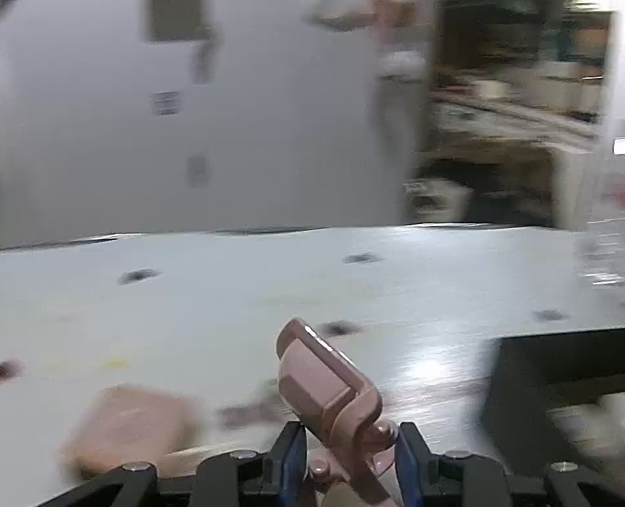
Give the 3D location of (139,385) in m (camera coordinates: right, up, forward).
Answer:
(-0.127, -0.092, 0.330)

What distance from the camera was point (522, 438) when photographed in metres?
0.242

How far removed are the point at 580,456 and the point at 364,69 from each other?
45.65 inches

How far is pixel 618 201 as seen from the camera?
53.7cm

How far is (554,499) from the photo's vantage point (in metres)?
0.075

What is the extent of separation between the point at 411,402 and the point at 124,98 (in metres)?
1.050

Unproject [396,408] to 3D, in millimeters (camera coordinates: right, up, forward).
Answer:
(58, -107, 323)

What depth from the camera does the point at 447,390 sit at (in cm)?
34.6

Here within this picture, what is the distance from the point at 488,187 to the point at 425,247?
768mm

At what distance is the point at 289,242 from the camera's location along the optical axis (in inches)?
24.04

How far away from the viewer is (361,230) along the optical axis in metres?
0.663

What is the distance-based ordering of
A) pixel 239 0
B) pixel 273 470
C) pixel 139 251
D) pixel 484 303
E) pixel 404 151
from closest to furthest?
pixel 273 470, pixel 484 303, pixel 139 251, pixel 239 0, pixel 404 151

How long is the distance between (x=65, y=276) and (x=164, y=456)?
322 millimetres

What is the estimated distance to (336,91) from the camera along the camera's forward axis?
1210 millimetres

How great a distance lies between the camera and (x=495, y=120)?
264.6 centimetres

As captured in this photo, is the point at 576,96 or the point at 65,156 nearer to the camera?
the point at 65,156

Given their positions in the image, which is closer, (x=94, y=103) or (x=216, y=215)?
(x=94, y=103)

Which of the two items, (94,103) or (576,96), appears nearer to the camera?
(94,103)

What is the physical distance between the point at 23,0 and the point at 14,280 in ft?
2.861

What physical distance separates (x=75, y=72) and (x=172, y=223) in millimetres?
466

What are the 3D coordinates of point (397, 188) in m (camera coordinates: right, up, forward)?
(0.233, 0.185, 1.350)

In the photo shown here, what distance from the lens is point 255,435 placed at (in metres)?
0.290

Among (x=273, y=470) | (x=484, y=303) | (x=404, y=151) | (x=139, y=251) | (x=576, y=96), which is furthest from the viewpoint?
(x=576, y=96)
